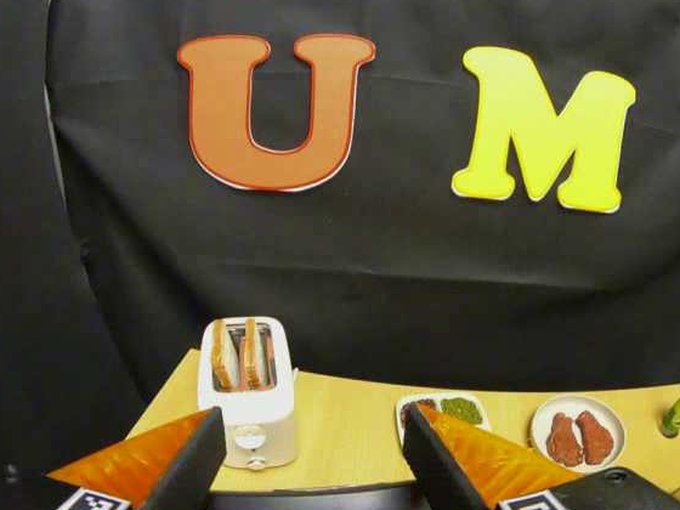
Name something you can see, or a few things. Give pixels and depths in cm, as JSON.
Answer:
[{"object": "toaster", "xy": [248, 390], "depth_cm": 41.5}, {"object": "counter", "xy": [350, 434], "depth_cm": 51.6}]

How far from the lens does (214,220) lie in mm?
640

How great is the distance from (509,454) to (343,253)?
22.05 inches

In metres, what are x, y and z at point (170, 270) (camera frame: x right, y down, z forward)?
(-0.320, 0.034, 0.683)

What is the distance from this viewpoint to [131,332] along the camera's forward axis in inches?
30.11

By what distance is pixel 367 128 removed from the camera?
56.8 centimetres

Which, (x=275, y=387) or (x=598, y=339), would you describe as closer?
(x=275, y=387)

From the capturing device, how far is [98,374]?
728 millimetres

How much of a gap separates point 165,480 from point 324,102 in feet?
1.921

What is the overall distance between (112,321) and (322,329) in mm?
482

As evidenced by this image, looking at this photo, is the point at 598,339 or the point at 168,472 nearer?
the point at 168,472

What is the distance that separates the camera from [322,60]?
1.737 ft

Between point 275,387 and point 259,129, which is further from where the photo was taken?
point 259,129

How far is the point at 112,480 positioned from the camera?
0.076 meters

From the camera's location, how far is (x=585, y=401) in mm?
534

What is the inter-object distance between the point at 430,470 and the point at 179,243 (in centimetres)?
64.7

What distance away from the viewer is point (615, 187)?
1.860 ft

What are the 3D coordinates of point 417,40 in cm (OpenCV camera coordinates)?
(12.2, -37.5, 50.6)
